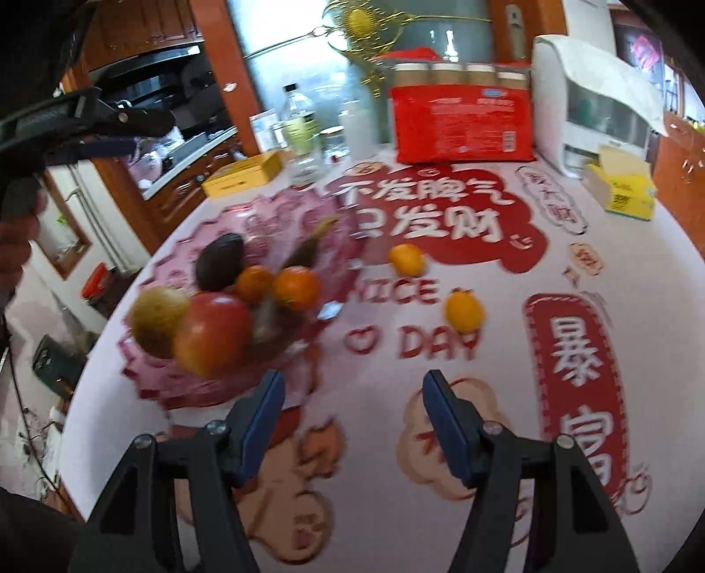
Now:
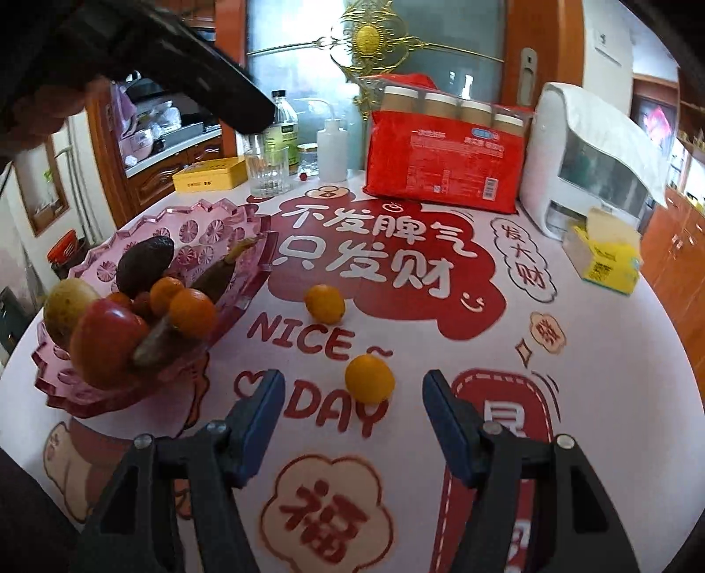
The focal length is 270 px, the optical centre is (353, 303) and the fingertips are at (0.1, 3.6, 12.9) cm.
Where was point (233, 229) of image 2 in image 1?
[299, 213]
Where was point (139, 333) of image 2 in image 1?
[249, 316]
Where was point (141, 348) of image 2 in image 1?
[257, 329]
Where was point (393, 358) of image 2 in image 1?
[474, 294]
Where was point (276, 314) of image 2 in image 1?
[363, 278]
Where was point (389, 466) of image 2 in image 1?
[494, 379]
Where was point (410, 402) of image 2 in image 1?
[496, 326]
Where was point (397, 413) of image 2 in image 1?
[489, 336]
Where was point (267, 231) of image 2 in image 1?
[344, 206]
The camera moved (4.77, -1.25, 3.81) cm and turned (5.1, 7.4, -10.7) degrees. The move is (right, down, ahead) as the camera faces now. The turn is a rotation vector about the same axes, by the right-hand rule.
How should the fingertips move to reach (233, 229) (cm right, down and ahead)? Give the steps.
In image 1: (299, 213)
Lens distortion: too large to triangulate
Estimated depth ≈ 25.9 cm
Right of the camera ≈ -12.8 cm
Down from the camera ≈ -7.9 cm
Offset = (right, down, depth) - fingertips = (-12.8, -7.9, 25.9) - (0.1, 3.6, 12.9) = (-12.9, -11.5, 13.0) cm
Between the fingers? no
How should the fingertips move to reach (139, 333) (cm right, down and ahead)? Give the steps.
In image 1: (249, 316)
Lens distortion: too large to triangulate
Estimated depth ≈ 15.2 cm
Right of the camera ≈ -15.8 cm
Down from the camera ≈ 2.2 cm
Offset = (right, down, depth) - fingertips = (-15.8, 2.2, 15.2) - (0.1, 3.6, 12.9) = (-15.9, -1.4, 2.3) cm
Between the fingers? no
